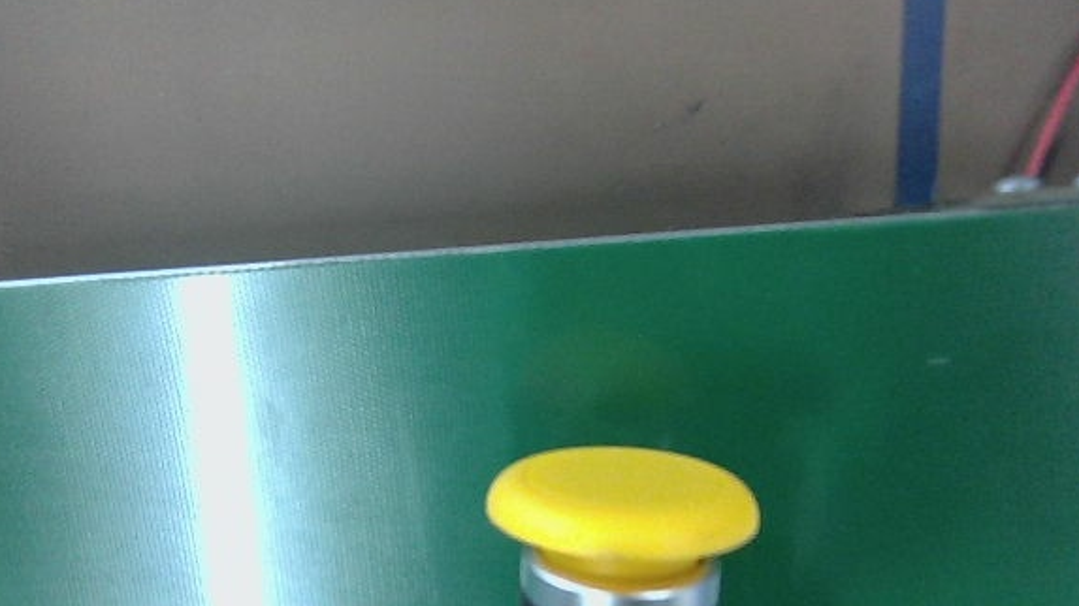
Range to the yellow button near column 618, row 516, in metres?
0.128 m.

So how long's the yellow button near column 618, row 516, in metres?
0.041 m.

